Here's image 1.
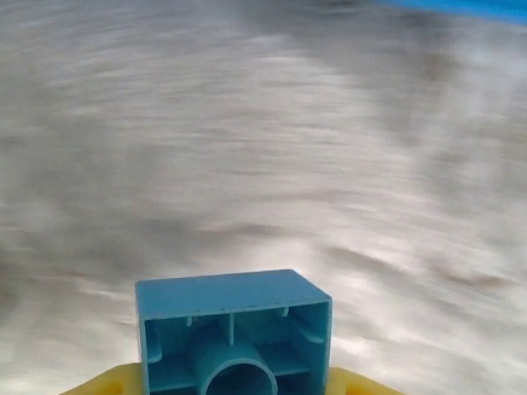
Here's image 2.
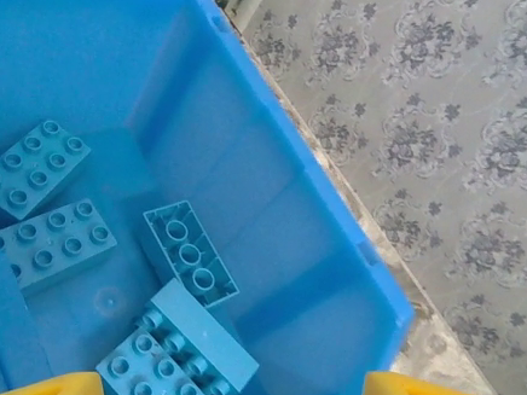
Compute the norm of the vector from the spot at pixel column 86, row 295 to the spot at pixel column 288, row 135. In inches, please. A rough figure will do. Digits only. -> 5
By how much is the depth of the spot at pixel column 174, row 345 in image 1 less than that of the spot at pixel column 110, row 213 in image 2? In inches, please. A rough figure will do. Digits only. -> 8
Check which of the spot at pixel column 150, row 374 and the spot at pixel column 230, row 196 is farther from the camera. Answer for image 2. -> spot at pixel column 230, row 196
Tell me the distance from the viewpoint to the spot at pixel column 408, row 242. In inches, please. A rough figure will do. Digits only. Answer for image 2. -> 18
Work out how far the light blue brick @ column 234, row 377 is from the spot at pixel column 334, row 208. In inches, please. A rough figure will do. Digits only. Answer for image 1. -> 3
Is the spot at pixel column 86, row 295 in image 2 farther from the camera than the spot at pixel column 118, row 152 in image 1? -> Yes.
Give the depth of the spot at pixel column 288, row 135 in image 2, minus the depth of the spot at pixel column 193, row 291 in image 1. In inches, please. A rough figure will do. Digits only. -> 6
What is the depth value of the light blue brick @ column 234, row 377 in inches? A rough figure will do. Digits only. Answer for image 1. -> 3
